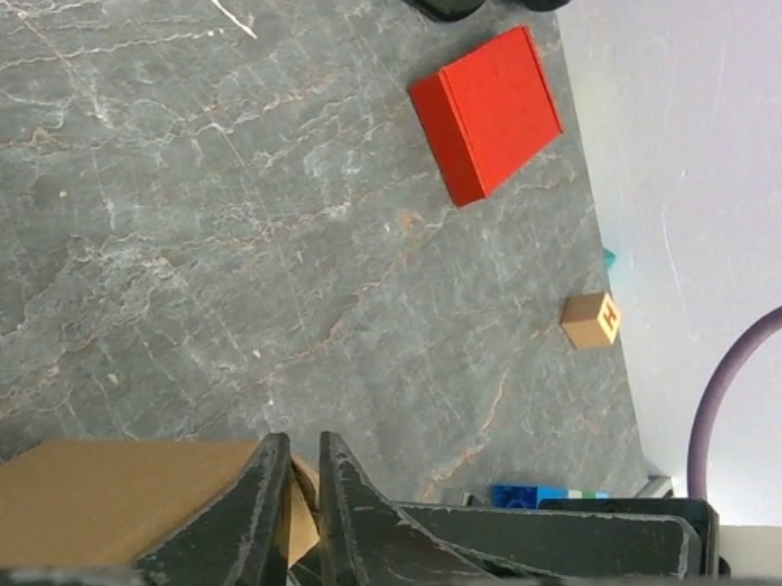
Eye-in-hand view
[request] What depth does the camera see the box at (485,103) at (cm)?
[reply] 42.0 cm
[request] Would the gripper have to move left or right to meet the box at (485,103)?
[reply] Right
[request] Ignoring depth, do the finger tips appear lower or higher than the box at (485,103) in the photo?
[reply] Lower
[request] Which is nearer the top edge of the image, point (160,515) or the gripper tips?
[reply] The gripper tips
